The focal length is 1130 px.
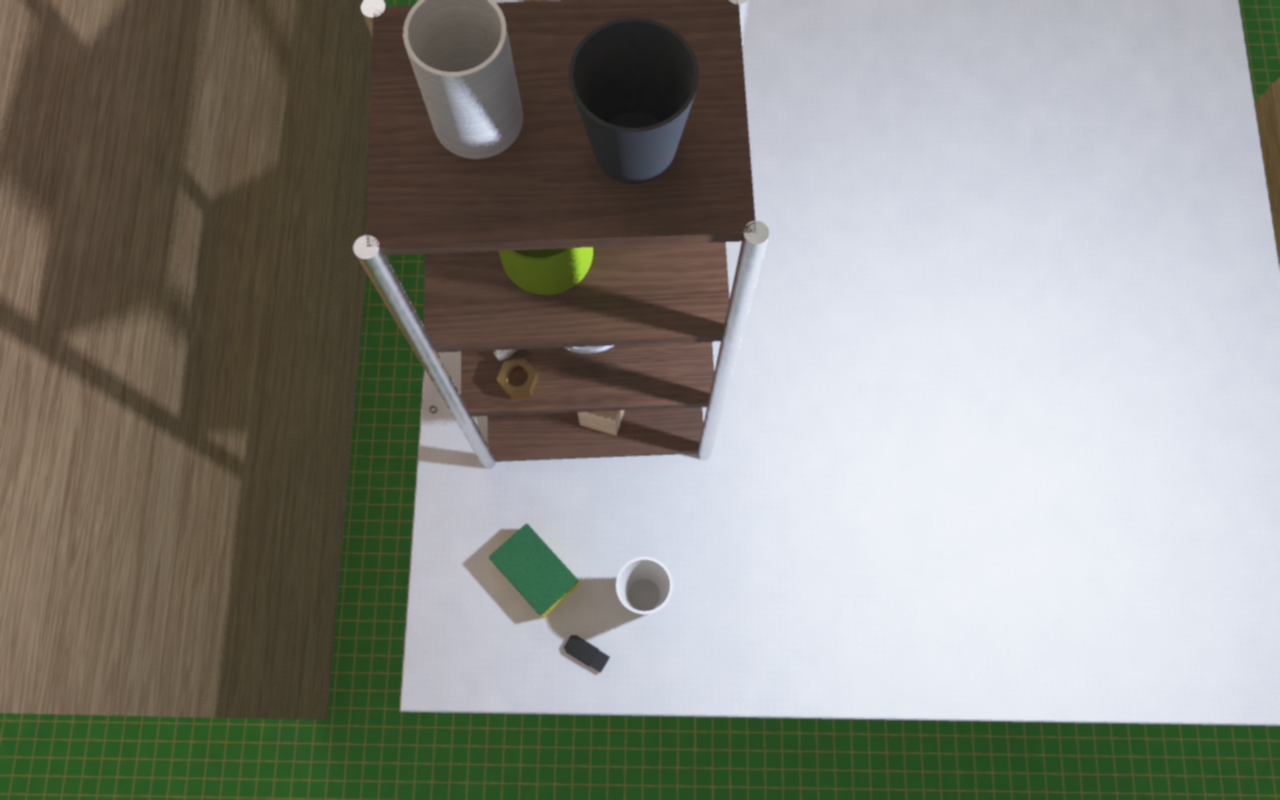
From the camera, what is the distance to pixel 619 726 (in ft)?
7.495

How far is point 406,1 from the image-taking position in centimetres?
275.6

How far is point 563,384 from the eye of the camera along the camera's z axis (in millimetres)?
1257

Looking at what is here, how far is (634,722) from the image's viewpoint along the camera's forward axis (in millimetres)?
2287

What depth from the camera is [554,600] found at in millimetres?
1390

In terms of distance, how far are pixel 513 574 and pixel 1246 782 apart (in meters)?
1.702

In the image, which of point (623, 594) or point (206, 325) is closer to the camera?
point (623, 594)

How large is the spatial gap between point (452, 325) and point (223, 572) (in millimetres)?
879

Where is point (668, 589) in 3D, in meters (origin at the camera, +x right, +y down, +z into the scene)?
(0.034, 0.224, 1.340)

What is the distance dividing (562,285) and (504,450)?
47.8 centimetres

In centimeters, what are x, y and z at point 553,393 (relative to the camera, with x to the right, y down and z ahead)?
(-9.6, -0.7, 125.4)

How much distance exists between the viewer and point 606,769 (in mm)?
2261

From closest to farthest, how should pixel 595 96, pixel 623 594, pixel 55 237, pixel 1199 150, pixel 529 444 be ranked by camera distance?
pixel 595 96, pixel 55 237, pixel 623 594, pixel 529 444, pixel 1199 150

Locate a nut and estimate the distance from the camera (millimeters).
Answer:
(515, 367), 1248 millimeters

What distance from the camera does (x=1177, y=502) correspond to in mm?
1463

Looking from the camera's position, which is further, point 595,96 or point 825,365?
point 825,365

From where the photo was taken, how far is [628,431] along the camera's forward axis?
4.836 feet

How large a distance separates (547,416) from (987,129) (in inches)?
29.58
